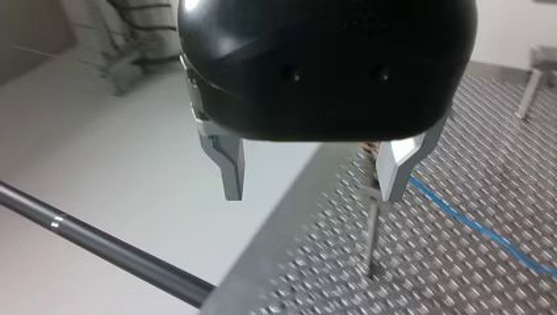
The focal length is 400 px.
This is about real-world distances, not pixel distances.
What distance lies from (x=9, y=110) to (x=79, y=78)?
38.8cm

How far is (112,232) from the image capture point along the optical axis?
1.41 meters

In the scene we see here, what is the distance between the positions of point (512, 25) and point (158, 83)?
1.81 metres

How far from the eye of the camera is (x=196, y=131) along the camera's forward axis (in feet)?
5.95

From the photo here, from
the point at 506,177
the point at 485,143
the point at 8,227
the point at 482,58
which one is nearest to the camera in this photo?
the point at 506,177

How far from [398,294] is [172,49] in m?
2.04

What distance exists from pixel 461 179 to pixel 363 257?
18.9 cm

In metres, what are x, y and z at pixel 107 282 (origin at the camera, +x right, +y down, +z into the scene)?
(-0.555, 0.371, 1.275)

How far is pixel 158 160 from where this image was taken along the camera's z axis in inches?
66.11

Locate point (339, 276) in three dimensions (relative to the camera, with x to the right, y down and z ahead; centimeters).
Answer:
(6.1, 11.6, 42.2)

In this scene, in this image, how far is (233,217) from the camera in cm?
143.3

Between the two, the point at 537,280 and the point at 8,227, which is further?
the point at 8,227

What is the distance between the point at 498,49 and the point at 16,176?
176.9 cm

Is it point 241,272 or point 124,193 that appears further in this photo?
point 124,193

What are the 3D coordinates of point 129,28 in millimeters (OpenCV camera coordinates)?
(-771, -699, 2030)

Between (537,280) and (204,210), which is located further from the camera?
(204,210)

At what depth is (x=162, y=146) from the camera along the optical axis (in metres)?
1.75

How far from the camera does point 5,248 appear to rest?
1.39 m

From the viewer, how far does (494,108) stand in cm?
63.8

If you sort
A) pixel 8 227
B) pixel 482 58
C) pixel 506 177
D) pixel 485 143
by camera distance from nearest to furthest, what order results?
pixel 506 177 < pixel 485 143 < pixel 482 58 < pixel 8 227

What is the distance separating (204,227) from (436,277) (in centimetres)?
108.3

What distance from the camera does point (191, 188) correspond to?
1.55 metres

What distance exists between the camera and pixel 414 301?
39.6 centimetres
